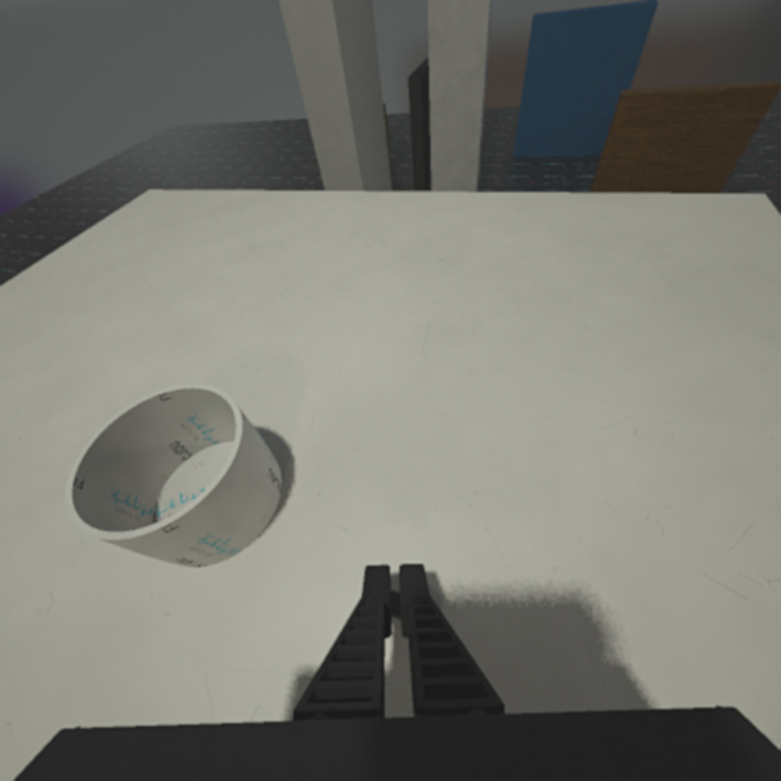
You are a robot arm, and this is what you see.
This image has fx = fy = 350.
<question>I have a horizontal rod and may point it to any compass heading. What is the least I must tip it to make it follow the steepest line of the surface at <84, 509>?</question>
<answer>roughly 90 deg</answer>
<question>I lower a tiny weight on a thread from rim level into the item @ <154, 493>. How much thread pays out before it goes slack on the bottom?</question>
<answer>roughly 58 mm</answer>
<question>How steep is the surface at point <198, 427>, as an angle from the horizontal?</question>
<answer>roughly 88 deg</answer>
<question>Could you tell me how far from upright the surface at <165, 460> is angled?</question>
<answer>roughly 3 deg</answer>
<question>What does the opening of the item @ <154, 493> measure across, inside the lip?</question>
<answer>roughly 80 mm</answer>
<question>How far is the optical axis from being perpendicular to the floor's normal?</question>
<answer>roughly 51 deg</answer>
